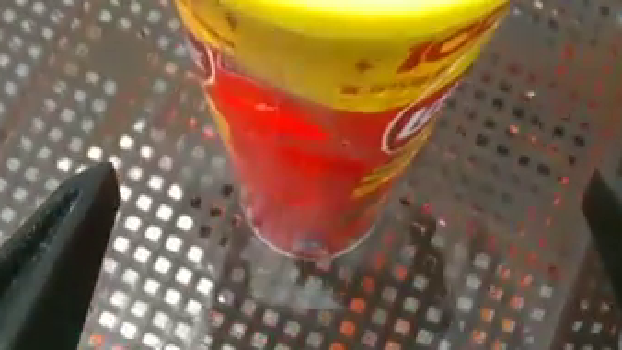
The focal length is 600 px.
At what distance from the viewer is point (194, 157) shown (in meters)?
0.305

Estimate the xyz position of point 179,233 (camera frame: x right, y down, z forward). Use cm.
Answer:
(-6.5, 2.9, 29.7)

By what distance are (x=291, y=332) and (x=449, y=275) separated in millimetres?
83

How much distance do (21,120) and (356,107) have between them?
24.2 centimetres

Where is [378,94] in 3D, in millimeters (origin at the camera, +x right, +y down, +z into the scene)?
(13, -16, 120)

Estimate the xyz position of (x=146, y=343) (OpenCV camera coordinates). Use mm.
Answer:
(-80, 81, 285)

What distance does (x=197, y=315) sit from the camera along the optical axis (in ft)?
0.949

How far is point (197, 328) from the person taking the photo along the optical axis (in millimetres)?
288

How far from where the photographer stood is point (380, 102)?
0.123 metres

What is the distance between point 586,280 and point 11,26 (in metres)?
0.317

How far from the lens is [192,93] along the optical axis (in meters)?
0.314

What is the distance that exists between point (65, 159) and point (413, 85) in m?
0.237

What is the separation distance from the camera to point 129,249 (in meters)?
0.294

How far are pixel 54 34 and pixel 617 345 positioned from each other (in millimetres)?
307

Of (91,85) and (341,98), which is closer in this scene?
(341,98)

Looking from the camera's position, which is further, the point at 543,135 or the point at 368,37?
the point at 543,135

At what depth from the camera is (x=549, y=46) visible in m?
0.330

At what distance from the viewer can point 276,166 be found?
0.172 meters

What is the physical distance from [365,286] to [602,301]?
109 mm

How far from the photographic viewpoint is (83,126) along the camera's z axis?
1.015 ft

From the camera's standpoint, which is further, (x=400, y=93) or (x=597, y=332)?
(x=597, y=332)
